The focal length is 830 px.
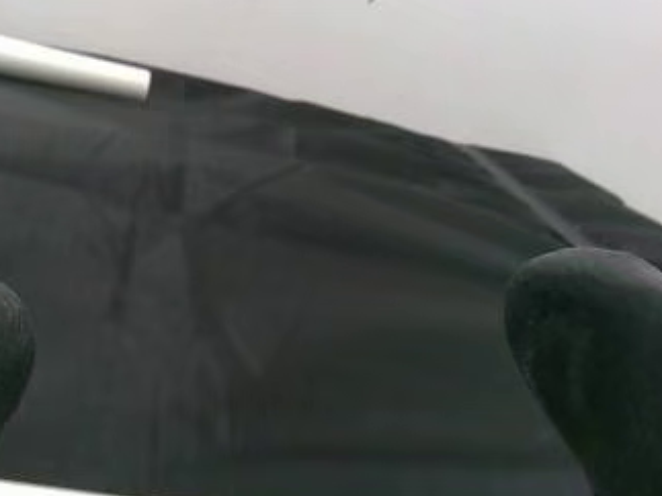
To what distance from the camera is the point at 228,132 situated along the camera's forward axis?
0.579 metres

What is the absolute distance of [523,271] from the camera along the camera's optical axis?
0.341ft

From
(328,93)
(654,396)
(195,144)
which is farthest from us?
(328,93)

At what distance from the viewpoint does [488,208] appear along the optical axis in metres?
0.571

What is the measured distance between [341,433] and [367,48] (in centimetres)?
50.8

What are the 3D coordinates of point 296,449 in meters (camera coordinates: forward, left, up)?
(0.243, 0.011, -0.058)

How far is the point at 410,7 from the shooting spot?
70.5 centimetres

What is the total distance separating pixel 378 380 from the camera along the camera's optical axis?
0.974ft

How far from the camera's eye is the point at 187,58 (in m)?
0.681

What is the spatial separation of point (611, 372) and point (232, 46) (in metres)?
0.636

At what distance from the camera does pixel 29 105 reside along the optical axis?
0.499m

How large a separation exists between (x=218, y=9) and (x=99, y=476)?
53.3cm

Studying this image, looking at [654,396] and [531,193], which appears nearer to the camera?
[654,396]

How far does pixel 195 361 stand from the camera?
10.69 inches

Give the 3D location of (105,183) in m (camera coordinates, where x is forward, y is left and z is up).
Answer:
(0.405, 0.114, 0.033)

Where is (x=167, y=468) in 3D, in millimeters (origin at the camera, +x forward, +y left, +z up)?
(216, 44, -58)

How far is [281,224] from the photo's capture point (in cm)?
42.3

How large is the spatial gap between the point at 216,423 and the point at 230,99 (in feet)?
1.505

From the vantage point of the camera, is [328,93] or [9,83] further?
[328,93]

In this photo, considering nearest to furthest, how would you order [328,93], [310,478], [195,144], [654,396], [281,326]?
1. [654,396]
2. [310,478]
3. [281,326]
4. [195,144]
5. [328,93]

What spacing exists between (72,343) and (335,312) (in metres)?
0.117

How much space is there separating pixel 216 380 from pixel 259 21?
47.9cm

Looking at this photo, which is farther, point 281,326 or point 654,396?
point 281,326
